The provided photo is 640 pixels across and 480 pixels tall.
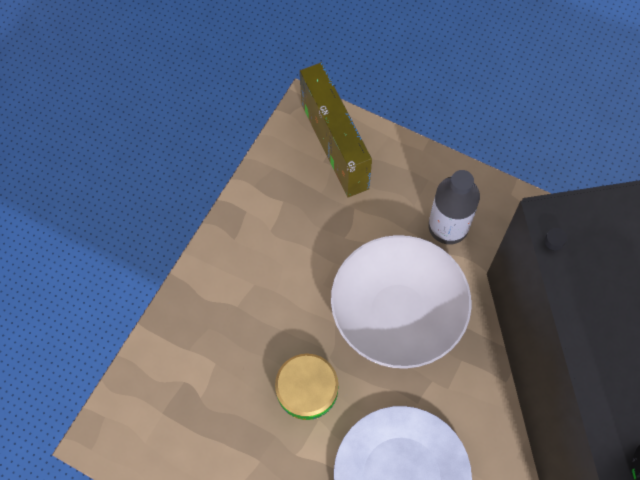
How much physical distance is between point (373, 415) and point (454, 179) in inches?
13.08

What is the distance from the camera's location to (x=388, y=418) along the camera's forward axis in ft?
3.764

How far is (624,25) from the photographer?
2.307 metres

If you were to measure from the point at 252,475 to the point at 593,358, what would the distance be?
1.546 feet

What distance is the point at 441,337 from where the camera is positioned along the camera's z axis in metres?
1.189

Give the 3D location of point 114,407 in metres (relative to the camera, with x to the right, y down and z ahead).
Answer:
(-0.281, 0.229, 1.173)

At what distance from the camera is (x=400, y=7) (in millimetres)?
2340

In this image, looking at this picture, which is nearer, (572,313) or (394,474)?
(572,313)

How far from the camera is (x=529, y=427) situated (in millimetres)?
1135

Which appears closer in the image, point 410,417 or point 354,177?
point 410,417

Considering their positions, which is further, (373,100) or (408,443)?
(373,100)

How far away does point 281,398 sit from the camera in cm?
114.0

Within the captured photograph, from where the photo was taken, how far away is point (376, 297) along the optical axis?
4.025 ft

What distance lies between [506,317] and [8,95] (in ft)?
5.226

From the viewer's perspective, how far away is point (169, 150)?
217.4 cm

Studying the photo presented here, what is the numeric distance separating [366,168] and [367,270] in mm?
146

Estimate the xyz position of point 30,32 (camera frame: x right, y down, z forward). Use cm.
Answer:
(-78.4, -56.2, 232.3)

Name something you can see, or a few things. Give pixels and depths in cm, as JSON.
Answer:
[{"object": "can", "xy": [306, 386], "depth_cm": 114.6}, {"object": "bottle", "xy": [454, 208], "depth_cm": 116.2}]
